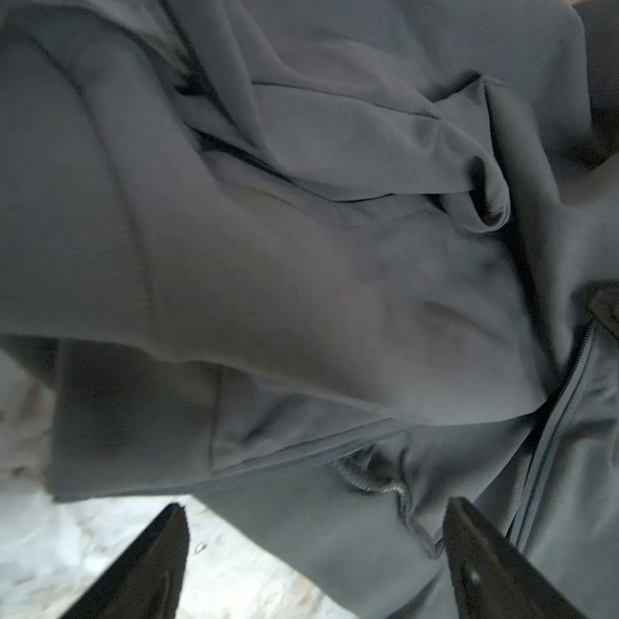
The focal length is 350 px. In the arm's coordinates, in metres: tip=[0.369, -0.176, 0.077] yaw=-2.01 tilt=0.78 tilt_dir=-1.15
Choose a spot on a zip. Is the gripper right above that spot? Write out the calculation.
Zip: pixel (539, 465)
Going straight down, the gripper lands at: (243, 478)
Offset right in the image ≈ 0.187 m
Offset up in the image ≈ -0.019 m, after correcting for the viewing angle (in raw pixels, the point is above the landing spot)
Image right, in the arm's axes = (cos(yaw), sin(yaw)) = (cos(-2.01), sin(-2.01)) = (-0.425, -0.905)
Image up, in the arm's axes = (-sin(yaw), cos(yaw)) = (0.905, -0.425)
Move = offset right · image right + offset up · image up = 0.187 · (-0.425, -0.905) + (-0.019) · (0.905, -0.425) = (-0.097, -0.161) m
Target = tip + move = (0.369, -0.176) + (-0.097, -0.161) = (0.272, -0.337) m
Length of the move = √((-0.097)² + (-0.161)²) = 0.188 m
Lined up (within 0.02 m)? 0.188 ≥ 0.02, so no
